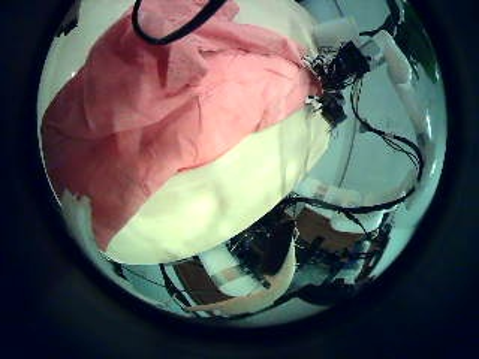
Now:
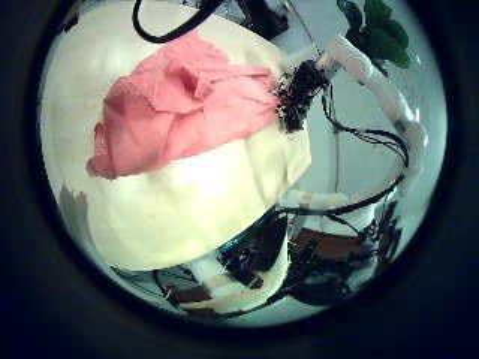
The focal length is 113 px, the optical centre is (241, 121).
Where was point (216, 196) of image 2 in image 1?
[235, 193]
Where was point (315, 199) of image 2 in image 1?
[329, 192]
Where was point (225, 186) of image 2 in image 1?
[246, 180]
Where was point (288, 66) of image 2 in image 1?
[320, 37]
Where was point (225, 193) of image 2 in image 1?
[246, 188]
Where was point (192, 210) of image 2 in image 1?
[208, 210]
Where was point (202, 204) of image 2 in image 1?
[220, 202]
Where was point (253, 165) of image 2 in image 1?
[279, 154]
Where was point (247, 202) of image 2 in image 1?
[267, 194]
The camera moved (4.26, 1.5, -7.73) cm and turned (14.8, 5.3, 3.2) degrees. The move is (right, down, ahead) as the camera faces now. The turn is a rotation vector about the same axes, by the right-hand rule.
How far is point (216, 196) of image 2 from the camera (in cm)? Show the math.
Match in image 1: (235, 193)
Lens distortion: too large to triangulate
Depth ≈ 24.3 cm
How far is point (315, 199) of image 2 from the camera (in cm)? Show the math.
Match in image 1: (329, 192)
Lens distortion: too large to triangulate
Depth ≈ 34.3 cm
